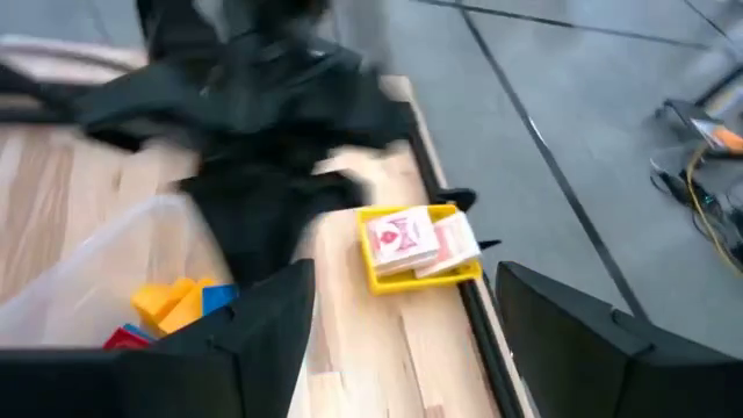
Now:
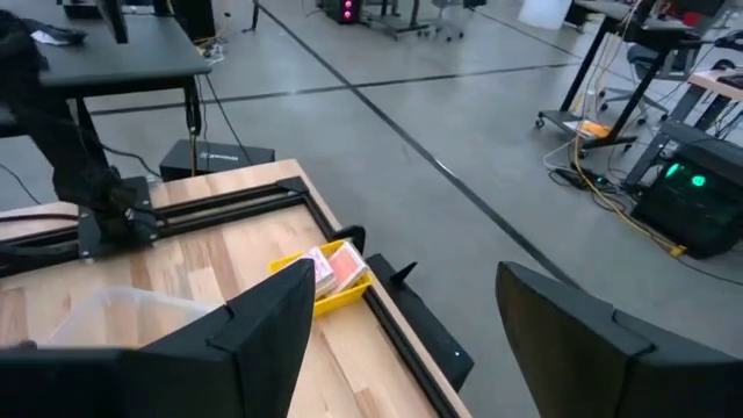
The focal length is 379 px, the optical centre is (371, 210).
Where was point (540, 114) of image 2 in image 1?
[666, 102]
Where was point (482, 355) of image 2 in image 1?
hidden
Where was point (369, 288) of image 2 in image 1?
[471, 281]
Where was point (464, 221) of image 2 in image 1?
[541, 197]
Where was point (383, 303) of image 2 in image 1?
[482, 303]
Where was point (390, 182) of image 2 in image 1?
[474, 130]
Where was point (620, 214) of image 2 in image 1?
[718, 246]
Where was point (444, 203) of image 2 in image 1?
[524, 171]
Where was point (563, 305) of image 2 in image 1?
on the gripper
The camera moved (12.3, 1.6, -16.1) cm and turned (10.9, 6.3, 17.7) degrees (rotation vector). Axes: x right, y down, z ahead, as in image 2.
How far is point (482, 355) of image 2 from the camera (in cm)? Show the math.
In image 1: hidden, so can't triangulate
Depth ≈ 160.2 cm
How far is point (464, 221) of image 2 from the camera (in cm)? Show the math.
In image 1: (541, 197)
Lens distortion: small
Corrected for the turn = (541, 197) rotated by (-10.9, -6.3, -17.7) degrees = (493, 224)
Shift in x = 493 - 464 = 29 px
Pixels from centre = 493 - 371 = 122 px
Depth = (focal length × move right - pixels from centre × move ahead) / shift = (379 × 12.3 - 122 × (-16.1)) / 29 = (4661.7 - (-1964.2)) / 29 = 6625.9 / 29 = 228.5 cm
